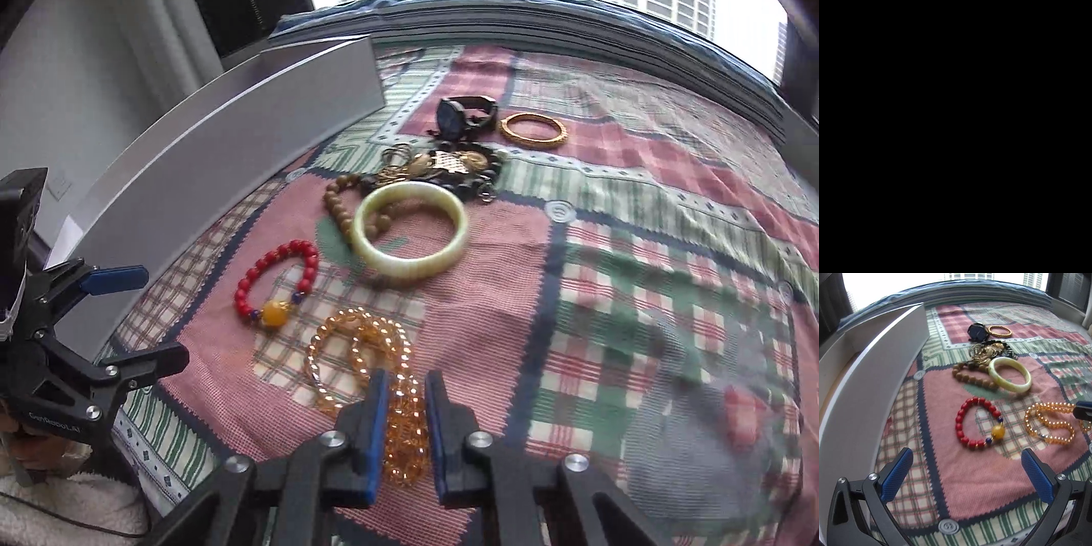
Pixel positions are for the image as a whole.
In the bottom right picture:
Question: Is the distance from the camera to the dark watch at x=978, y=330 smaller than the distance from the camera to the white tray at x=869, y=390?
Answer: no

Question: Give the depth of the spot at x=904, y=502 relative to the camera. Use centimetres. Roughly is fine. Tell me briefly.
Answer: The distance from the camera to the spot at x=904, y=502 is 11 centimetres.

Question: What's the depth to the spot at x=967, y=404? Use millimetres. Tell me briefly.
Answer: The spot at x=967, y=404 lies at roughly 178 millimetres from the camera.

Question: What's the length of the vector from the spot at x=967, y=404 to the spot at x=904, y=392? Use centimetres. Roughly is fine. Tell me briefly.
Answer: The straight-line distance between the spot at x=967, y=404 and the spot at x=904, y=392 is 11 centimetres.

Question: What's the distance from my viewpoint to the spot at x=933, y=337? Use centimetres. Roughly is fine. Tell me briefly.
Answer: The spot at x=933, y=337 appears at a camera distance of 29 centimetres.

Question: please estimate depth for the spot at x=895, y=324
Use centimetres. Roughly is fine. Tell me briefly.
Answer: The range from the camera to the spot at x=895, y=324 is 16 centimetres.

